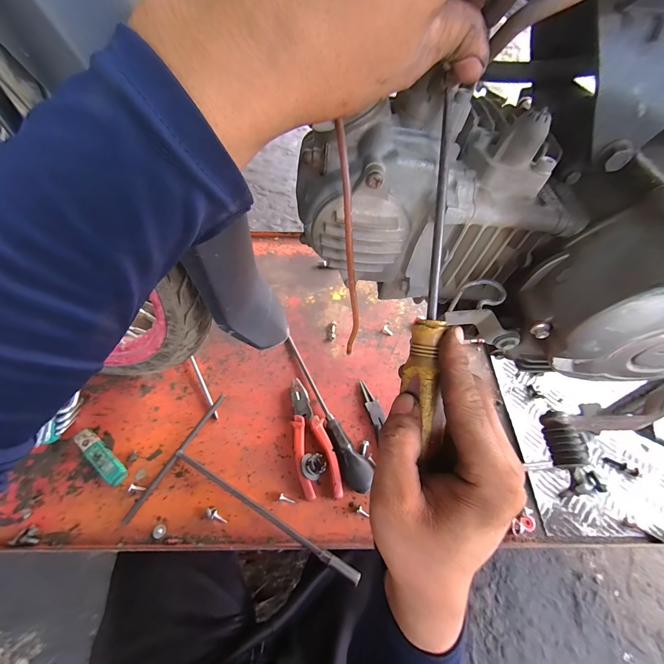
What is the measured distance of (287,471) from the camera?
432 mm

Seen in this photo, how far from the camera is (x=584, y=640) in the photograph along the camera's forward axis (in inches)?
25.20

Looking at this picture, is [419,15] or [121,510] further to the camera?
[121,510]

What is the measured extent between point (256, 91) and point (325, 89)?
2.5 centimetres

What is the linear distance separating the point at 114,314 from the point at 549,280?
0.26 m

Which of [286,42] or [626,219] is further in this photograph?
[626,219]

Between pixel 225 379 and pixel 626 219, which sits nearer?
pixel 626 219

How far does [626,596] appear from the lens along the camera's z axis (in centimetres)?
67.9

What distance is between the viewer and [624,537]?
0.39 metres

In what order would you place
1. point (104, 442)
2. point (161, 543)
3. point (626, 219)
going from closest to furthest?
point (626, 219)
point (161, 543)
point (104, 442)

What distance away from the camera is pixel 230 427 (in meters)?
0.46

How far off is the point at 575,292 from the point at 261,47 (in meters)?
0.22

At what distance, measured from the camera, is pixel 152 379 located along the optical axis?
1.650 ft

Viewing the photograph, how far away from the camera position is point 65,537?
38.3 cm

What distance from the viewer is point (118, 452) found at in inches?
17.16

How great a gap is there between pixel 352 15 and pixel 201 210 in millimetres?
84

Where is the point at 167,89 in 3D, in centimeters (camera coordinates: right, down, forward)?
(-5.2, -7.7, 9.5)

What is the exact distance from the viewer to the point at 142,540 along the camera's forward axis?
383 mm

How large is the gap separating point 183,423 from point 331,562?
28.6cm

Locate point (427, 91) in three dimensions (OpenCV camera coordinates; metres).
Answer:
(0.059, -0.150, 0.187)

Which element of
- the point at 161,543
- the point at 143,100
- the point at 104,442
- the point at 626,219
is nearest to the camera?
the point at 143,100

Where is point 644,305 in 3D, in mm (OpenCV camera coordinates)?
(171, -15, 165)

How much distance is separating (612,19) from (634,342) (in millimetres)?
169
